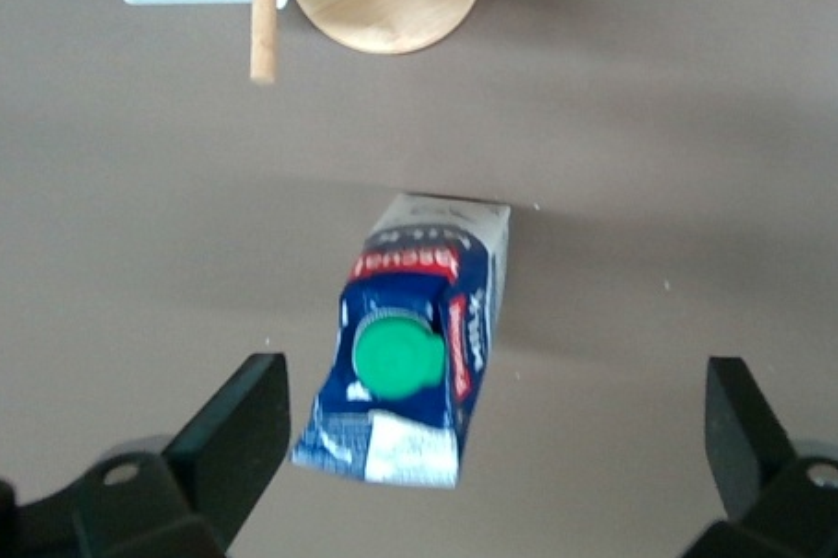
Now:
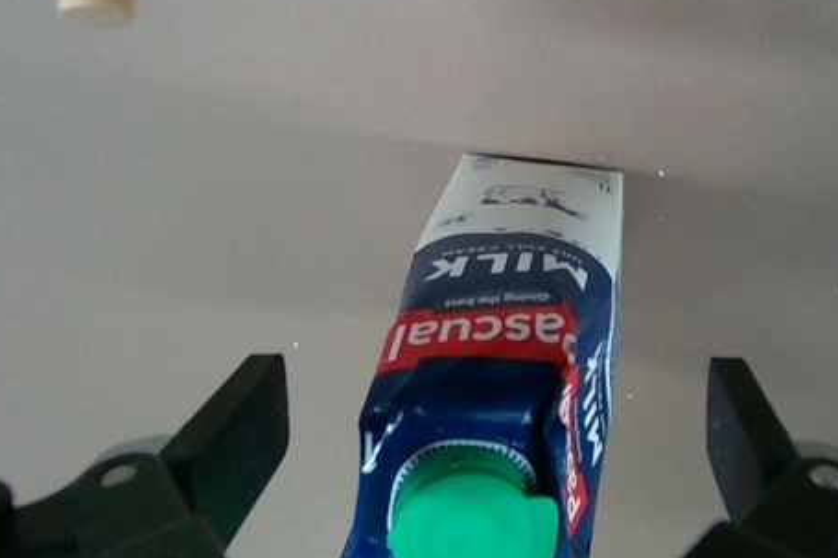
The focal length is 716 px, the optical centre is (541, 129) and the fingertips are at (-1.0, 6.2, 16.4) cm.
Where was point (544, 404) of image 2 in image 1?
[438, 293]
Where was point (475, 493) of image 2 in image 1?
[400, 333]
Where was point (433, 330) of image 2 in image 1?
[380, 261]
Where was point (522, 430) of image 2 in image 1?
[426, 306]
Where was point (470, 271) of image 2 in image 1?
[401, 239]
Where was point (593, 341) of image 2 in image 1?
[474, 284]
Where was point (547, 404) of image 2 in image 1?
[440, 294]
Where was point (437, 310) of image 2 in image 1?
[382, 253]
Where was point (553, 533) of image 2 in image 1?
[441, 359]
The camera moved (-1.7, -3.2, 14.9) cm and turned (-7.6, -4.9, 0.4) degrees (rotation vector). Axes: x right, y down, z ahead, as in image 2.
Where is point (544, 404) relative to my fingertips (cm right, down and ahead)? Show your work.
Same point in image 1: (438, 293)
Lens distortion: small
Corrected for the turn = (438, 293) rotated by (7.6, 4.9, -0.4) degrees = (502, 195)
Disparity in y = 195 − 404 = -209 px
Pixels from centre = 195 − 129 = 66 px
Depth = (focal length × move down − pixels from centre × move ahead) ÷ disparity = (716 × (-3.2) − 66 × 14.9) ÷ (-209) = (-2291.2 − 983.4) ÷ (-209) = -3274.6 ÷ (-209) = 15.7 cm
Right of the camera = (x − centre x) × depth ÷ focal length = (544 − 541) × 15.7 ÷ 716 = 0.1 cm
Down from the camera = (y − centre y) × depth ÷ focal length = (404 − 129) × 15.7 ÷ 716 = 6.0 cm
From the fingertips = (right, down, depth) − fingertips = (0.1, 6.0, 15.7) − (-1.0, 6.2, 16.4) = (1.1, -0.2, -0.7) cm
Between the fingers? yes
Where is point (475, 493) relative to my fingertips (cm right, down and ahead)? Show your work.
Same point in image 1: (400, 333)
Lens distortion: small
Corrected for the turn = (400, 333) rotated by (7.6, 4.9, -0.4) degrees = (467, 232)
Disparity in y = 232 − 493 = -261 px
Pixels from centre = 232 − 129 = 103 px
Depth = (focal length × move down − pixels from centre × move ahead) ÷ disparity = (716 × (-3.2) − 103 × 14.9) ÷ (-261) = (-2291.2 − 1534.7) ÷ (-261) = -3825.9 ÷ (-261) = 14.7 cm
Right of the camera = (x − centre x) × depth ÷ focal length = (475 − 541) × 14.7 ÷ 716 = -1.4 cm
Down from the camera = (y − centre y) × depth ÷ focal length = (493 − 129) × 14.7 ÷ 716 = 7.5 cm
From the fingertips = (right, down, depth) − fingertips = (-1.4, 7.5, 14.7) − (-1.0, 6.2, 16.4) = (-0.4, 1.3, -1.7) cm
Between the fingers? maybe
